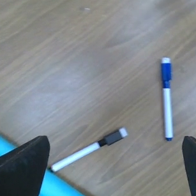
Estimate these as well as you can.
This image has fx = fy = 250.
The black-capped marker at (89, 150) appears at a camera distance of 0.33 m.
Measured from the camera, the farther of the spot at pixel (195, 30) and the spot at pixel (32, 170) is the spot at pixel (195, 30).
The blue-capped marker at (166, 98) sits 0.33 m from the camera.
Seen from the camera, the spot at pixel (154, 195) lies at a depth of 0.34 m.
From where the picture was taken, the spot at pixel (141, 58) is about 0.34 m away.
